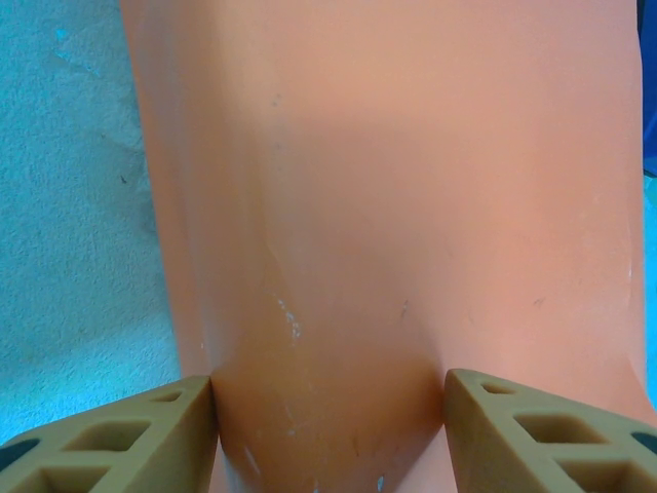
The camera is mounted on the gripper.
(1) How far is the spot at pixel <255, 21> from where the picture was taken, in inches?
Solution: approx. 2.6 inches
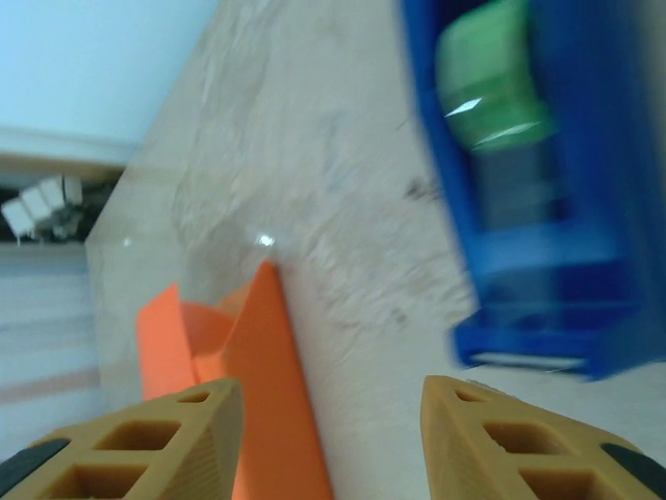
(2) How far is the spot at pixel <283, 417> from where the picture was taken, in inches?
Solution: approx. 10.8 inches
